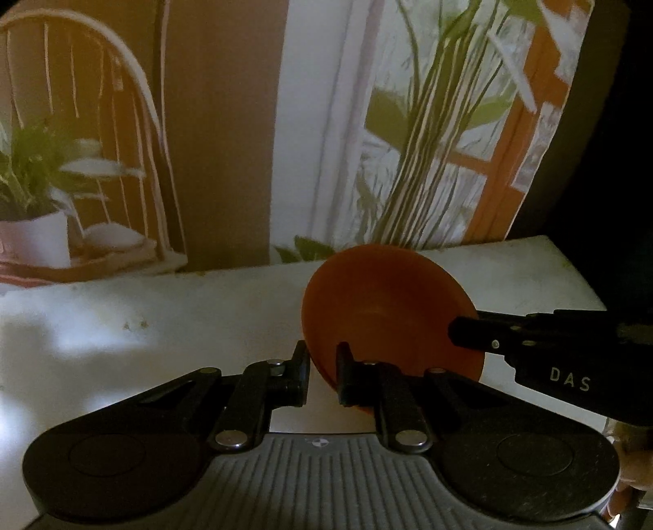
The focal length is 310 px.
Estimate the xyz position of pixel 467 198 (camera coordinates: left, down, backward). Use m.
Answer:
(-0.178, -0.085, -0.352)

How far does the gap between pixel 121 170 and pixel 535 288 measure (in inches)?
19.12

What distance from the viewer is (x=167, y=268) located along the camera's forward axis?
33.4 centimetres

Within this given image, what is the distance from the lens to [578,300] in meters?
0.318

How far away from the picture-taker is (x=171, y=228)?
0.990 ft

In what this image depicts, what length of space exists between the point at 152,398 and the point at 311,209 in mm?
280

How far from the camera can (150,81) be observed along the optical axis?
0.617 feet

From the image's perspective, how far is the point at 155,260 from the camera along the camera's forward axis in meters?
0.325

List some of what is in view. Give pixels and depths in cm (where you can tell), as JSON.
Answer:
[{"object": "potted plant", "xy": [33, 212]}, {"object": "orange bowl", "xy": [388, 310], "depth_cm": 20.2}, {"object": "white table", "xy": [163, 318], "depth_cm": 23.2}]

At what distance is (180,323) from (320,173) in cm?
19.4

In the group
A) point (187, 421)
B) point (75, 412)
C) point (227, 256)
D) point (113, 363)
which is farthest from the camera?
point (227, 256)

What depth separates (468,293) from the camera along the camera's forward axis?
0.306 meters

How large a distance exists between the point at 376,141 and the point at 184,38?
0.203 meters

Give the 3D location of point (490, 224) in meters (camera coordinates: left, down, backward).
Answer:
(-0.234, -0.060, -0.393)

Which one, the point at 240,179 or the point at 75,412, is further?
the point at 240,179

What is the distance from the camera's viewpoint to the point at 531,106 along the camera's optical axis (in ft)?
0.886

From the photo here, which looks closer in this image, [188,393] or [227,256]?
[188,393]

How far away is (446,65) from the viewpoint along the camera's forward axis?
0.231m
